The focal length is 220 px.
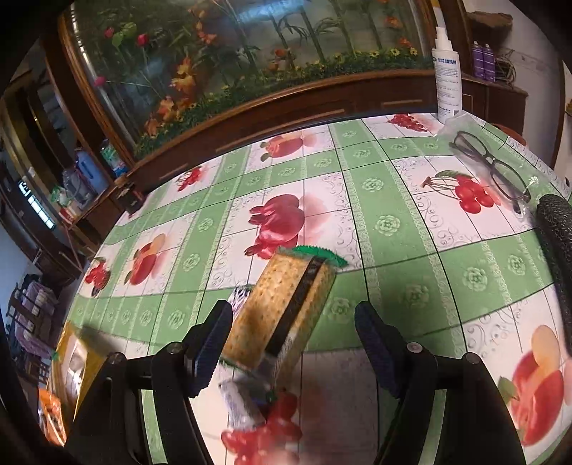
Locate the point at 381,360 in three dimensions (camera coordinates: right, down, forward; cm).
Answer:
(3.5, 4.5, 7.4)

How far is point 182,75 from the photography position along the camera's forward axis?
71.4cm

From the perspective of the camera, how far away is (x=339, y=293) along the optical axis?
15.1cm

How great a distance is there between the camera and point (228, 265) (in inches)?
7.99

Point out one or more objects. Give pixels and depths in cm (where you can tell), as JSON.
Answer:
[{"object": "cracker pack", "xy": [282, 308], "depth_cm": 13.5}, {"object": "white spray bottle", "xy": [447, 75]}, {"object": "green fruit-print cloth", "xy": [393, 222], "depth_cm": 17.4}]

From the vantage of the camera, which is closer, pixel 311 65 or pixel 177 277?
pixel 177 277

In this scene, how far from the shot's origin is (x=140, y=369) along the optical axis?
6.2 centimetres

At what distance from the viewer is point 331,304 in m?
0.15

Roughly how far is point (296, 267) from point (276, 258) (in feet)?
0.07

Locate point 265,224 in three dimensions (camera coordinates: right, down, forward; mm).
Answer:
(-27, -22, 223)

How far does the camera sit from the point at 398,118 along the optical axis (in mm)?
300

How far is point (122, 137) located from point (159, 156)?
33.0cm

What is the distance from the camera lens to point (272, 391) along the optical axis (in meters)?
0.12

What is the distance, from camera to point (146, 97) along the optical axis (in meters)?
0.78

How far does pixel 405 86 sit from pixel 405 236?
3.404ft

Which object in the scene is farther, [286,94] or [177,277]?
[286,94]

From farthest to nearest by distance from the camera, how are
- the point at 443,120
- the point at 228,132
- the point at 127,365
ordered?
the point at 228,132 → the point at 443,120 → the point at 127,365

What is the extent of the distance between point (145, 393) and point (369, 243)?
0.24 m
